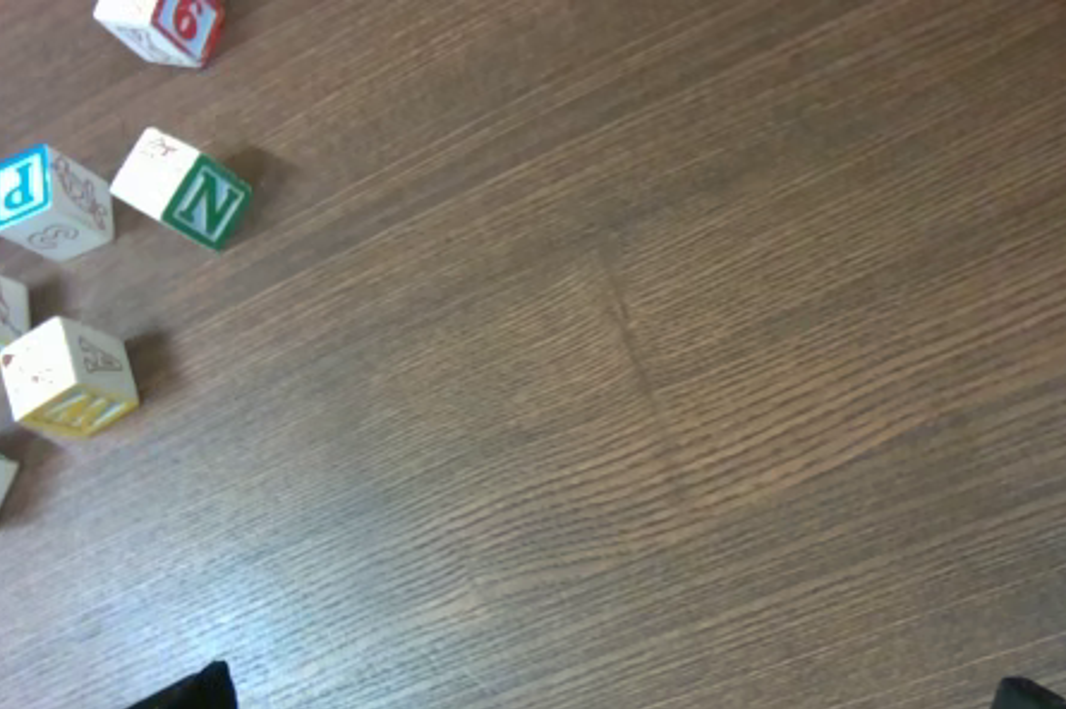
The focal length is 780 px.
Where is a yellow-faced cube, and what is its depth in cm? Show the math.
Position in the image: (73, 394)
Edge pixels: (51, 319), (84, 434)
Size in the image = √((84 − 51)² + (434 − 319)²) = 120 px
True size ≈ 4.5 cm
Depth = focal length × true size ÷ size in the image = 780 × 4.5 ÷ 120 = 29.2 cm
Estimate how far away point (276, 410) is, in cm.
28.7
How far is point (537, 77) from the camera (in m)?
0.290
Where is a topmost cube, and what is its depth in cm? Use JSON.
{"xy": [173, 44], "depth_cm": 32.1}
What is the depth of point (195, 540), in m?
0.283
